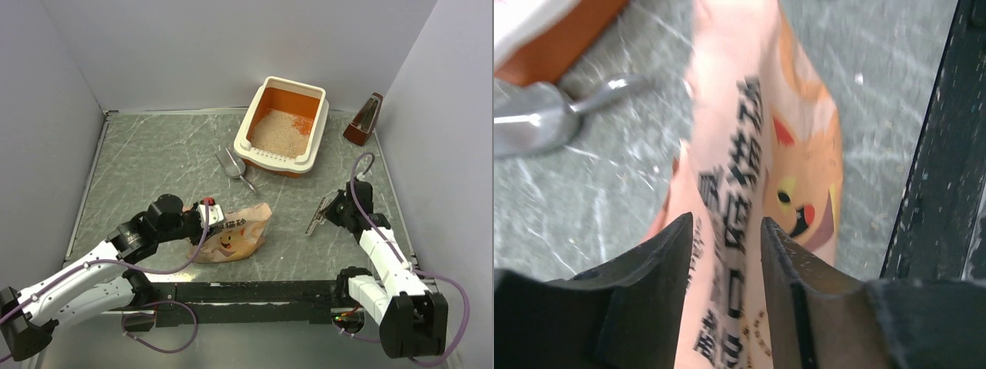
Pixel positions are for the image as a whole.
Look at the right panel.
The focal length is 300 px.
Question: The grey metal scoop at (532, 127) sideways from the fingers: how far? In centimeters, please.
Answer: 26.1 to the left

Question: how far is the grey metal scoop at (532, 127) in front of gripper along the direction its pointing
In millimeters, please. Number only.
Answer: 216

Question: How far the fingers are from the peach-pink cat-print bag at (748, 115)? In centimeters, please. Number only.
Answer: 5.5

